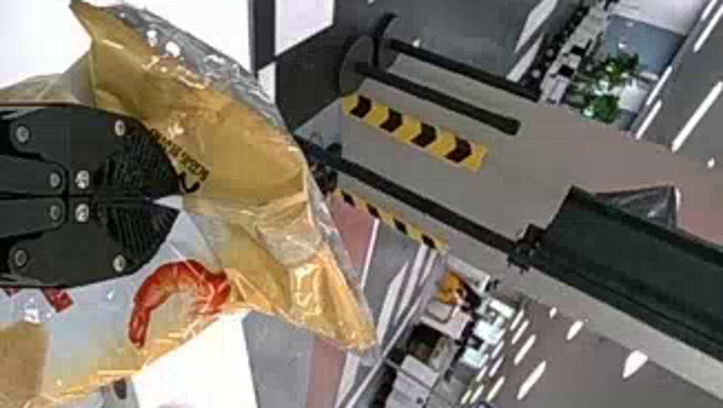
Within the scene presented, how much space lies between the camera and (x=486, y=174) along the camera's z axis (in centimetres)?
240.6

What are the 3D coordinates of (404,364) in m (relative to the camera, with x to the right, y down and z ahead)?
(0.882, 3.366, 10.199)

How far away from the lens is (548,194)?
2287mm

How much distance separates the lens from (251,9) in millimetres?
1623

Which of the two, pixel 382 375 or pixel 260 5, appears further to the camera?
pixel 382 375

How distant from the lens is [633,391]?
484.3 centimetres

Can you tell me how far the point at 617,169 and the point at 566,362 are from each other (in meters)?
6.269

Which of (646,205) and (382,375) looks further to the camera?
(382,375)

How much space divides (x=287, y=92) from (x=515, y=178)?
3.763ft

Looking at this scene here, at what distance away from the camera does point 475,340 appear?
13779 mm

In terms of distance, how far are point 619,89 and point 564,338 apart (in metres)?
4.901

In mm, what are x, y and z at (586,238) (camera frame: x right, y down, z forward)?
(678, 104, 1505)

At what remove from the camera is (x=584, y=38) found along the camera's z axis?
981.2 cm

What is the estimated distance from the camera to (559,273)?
150.1 centimetres

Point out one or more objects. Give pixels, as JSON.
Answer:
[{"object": "bag", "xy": [247, 187]}]

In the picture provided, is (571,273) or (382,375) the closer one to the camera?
(571,273)

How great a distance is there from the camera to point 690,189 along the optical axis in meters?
2.411

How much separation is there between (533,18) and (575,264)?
5884 mm
